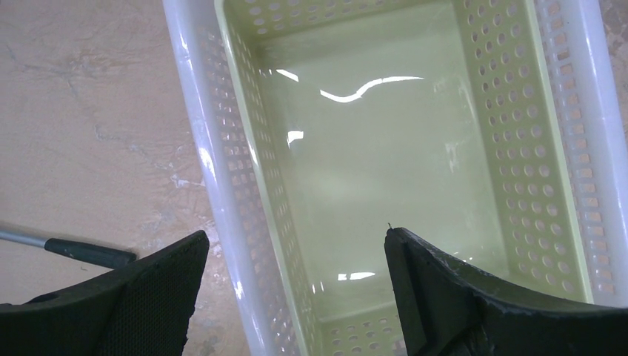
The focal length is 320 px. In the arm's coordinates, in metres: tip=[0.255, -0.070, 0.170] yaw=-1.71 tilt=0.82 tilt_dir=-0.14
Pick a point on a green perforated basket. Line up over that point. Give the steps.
Green perforated basket: at (370, 163)
Going straight down, the gripper lands at: (309, 205)
Error right in the picture ≈ 0.058 m
Error up in the picture ≈ 0.040 m
Picture right, in the arm's axes = (cos(yaw), sin(yaw)) = (cos(-1.71), sin(-1.71)) = (-0.139, -0.990)
Picture up, in the arm's axes = (-sin(yaw), cos(yaw)) = (0.990, -0.139)
Move = error right · picture right + error up · picture up = 0.058 · (-0.139, -0.990) + 0.040 · (0.990, -0.139) = (0.032, -0.063) m
Target = tip + move = (0.255, -0.070) + (0.032, -0.063) = (0.287, -0.133) m
Distance to move = √(0.032² + (-0.063)²) = 0.071 m
Already lined up (within 0.02 m)? 0.071 ≥ 0.02, so no
